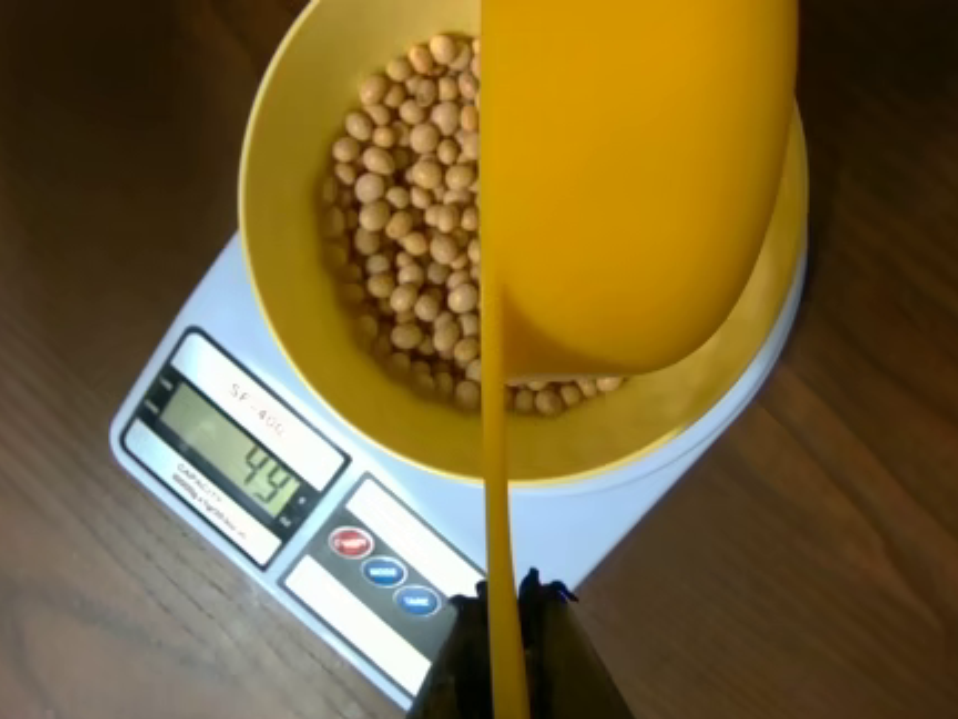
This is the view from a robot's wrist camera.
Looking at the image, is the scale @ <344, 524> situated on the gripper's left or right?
left
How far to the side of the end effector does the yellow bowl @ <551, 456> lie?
13 millimetres to the right
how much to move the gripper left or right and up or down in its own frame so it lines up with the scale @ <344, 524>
49 millimetres to the left, then 64 millimetres down
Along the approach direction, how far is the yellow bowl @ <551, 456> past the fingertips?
75 millimetres
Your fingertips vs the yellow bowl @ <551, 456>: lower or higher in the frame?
lower
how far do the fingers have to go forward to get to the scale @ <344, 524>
123 millimetres
